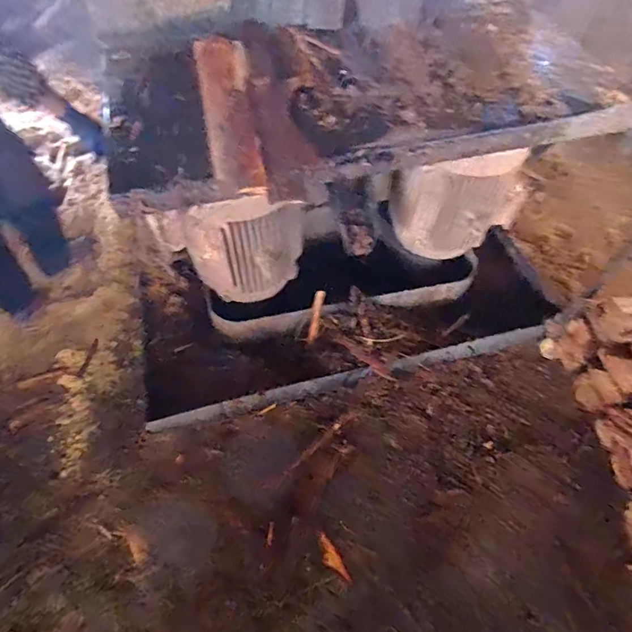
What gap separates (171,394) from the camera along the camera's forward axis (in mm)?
1486

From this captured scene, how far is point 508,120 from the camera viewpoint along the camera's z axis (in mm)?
911

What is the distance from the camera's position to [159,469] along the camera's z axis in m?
1.349

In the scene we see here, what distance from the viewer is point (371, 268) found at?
1.472 m

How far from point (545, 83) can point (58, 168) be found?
86.23 inches

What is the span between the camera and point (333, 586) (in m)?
1.200

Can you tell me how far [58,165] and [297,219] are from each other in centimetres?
166.8

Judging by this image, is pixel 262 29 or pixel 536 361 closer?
pixel 262 29

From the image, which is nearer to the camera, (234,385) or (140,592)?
(140,592)

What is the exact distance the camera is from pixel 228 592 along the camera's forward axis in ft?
3.926

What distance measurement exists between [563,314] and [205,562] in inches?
53.43

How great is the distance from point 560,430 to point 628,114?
0.958m

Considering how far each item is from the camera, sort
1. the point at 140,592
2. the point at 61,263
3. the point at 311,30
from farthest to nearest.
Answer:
the point at 61,263 → the point at 140,592 → the point at 311,30

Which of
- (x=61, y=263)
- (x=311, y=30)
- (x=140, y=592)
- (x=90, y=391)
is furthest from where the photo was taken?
(x=61, y=263)

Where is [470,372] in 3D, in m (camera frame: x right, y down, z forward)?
(0.532, 0.196, 1.497)

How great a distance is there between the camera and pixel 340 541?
1263mm

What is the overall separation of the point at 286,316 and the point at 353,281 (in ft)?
0.834

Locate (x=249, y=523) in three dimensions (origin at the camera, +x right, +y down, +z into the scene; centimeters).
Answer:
(-19.7, 61.4, 128.8)

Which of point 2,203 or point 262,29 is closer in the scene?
point 262,29

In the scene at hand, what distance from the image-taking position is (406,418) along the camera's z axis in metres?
1.433

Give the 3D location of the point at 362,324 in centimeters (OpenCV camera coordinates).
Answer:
(15.7, 2.8, 147.7)

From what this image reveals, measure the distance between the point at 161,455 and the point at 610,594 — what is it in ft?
4.450

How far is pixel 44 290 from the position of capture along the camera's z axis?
164.2 centimetres
